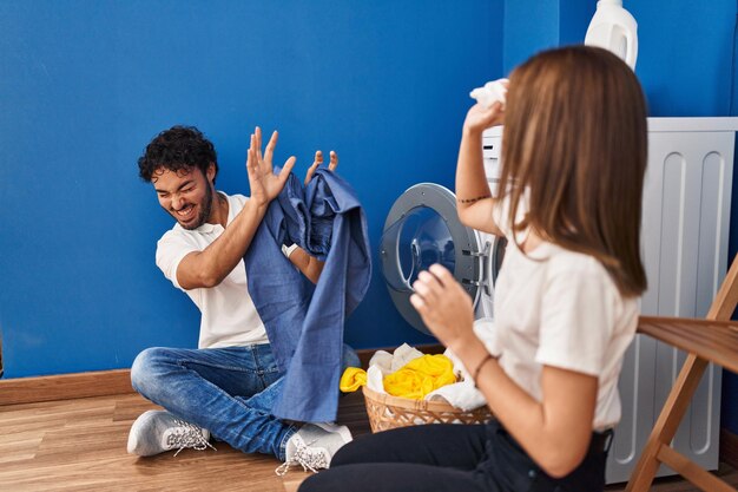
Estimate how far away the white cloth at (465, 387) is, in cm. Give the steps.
Edge pixels: (488, 317), (457, 409)
Real span ~ 22.5 cm
Apparent span = sqrt((488 - 457)**2 + (409 - 317)**2) = 97 px
Focal length ~ 770 px
Distance from the camera = focal length * real span / apparent span = 770 * 22.5 / 97 = 178.6 cm
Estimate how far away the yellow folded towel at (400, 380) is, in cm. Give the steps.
Edge pixels: (340, 391), (453, 371)
Real span ~ 30.5 cm
Apparent span = sqrt((453 - 340)**2 + (391 - 371)**2) = 115 px
Distance from the camera = focal length * real span / apparent span = 770 * 30.5 / 115 = 204.2 cm
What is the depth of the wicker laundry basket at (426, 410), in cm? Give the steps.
Edge pixels: (364, 399), (490, 417)
Real span ~ 30.7 cm
Apparent span = sqrt((490 - 364)**2 + (417 - 399)**2) = 127 px
Distance from the camera = focal length * real span / apparent span = 770 * 30.7 / 127 = 186.1 cm
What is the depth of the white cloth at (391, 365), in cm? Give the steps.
Edge pixels: (408, 344), (366, 387)
Real span ~ 17.8 cm
Apparent span = sqrt((408 - 366)**2 + (387 - 344)**2) = 60 px
Distance from the camera = focal length * real span / apparent span = 770 * 17.8 / 60 = 228.4 cm
